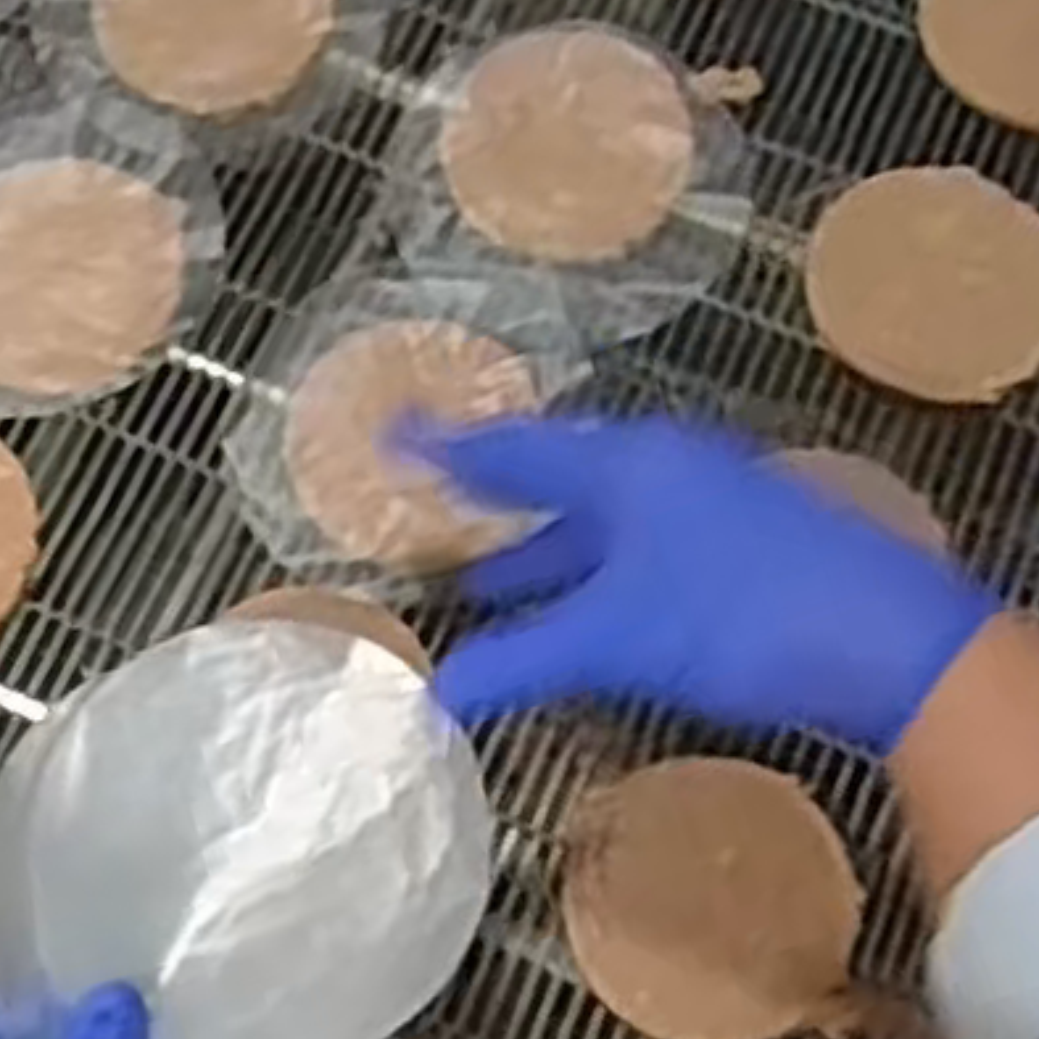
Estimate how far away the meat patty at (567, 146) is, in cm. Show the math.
Edges: (435, 146), (696, 146)
Real span ≈ 9.1 cm
Span in pixels = 696 − 435 = 261 px
Focal length ≈ 1880 px
Distance = focal length × real span ÷ span in pixels = 1880 × 9.1 ÷ 261 = 65.5 cm
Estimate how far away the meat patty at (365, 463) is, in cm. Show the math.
Edges: (285, 401), (542, 401)
Real span ≈ 8.3 cm
Span in pixels = 542 − 285 = 257 px
Distance = focal length × real span ÷ span in pixels = 1880 × 8.3 ÷ 257 = 60.7 cm
